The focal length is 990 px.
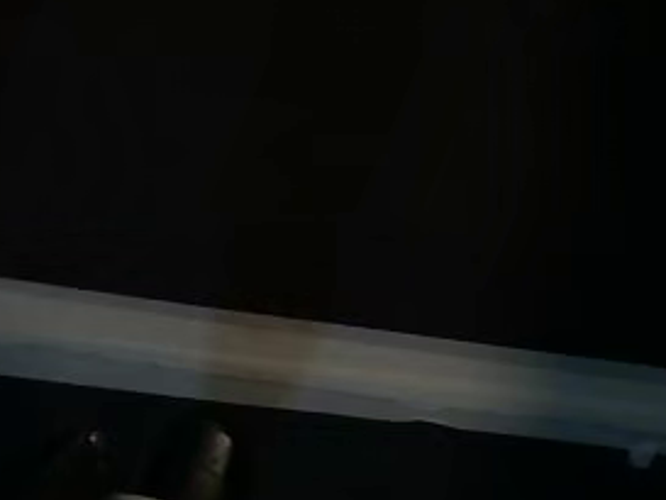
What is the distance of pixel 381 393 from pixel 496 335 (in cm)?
8.0

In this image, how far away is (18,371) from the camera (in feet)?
1.960

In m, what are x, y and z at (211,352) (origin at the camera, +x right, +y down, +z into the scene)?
(-0.075, 0.063, 0.605)

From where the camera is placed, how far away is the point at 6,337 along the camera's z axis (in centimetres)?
59.9

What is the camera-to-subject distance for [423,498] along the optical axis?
0.612 m

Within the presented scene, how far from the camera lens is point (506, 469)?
61.5cm

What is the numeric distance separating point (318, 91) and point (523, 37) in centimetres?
13.3

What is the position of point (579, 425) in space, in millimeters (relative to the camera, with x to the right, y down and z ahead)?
(154, 110, 615)

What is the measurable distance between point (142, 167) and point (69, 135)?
49 millimetres

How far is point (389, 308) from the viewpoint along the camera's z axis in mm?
612

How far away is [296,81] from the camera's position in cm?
62.1

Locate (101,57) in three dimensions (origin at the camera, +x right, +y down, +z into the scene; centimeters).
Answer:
(-14.3, -11.8, 61.6)

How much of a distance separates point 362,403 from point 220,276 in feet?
0.385

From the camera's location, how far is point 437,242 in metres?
0.618

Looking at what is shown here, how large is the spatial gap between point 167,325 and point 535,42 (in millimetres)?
290

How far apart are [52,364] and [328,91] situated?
0.785ft

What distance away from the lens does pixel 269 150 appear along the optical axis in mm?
617

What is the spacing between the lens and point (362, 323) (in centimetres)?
61.0
